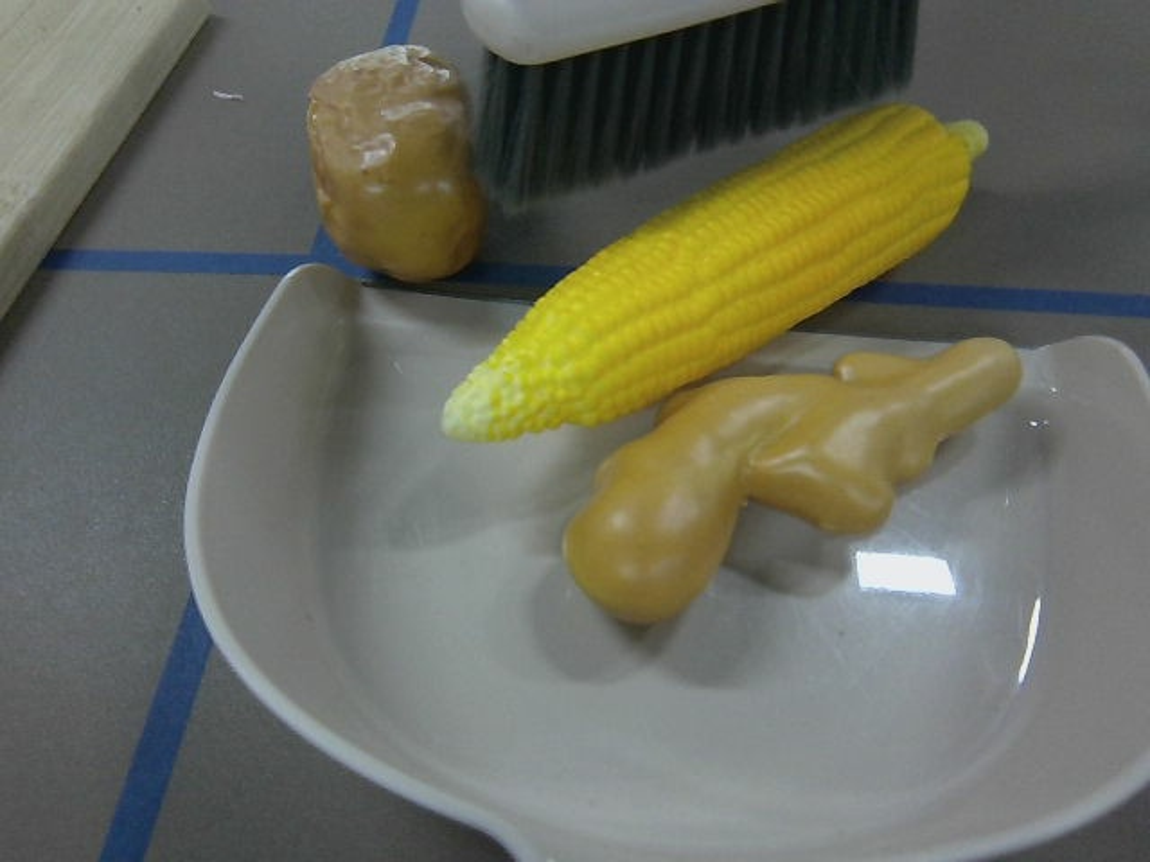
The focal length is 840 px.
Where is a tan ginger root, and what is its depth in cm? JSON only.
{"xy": [820, 448], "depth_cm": 19.8}
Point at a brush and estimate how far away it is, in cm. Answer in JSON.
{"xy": [604, 90], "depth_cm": 23.5}
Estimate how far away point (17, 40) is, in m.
0.332
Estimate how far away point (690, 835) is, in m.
0.183
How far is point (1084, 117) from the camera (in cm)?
32.2
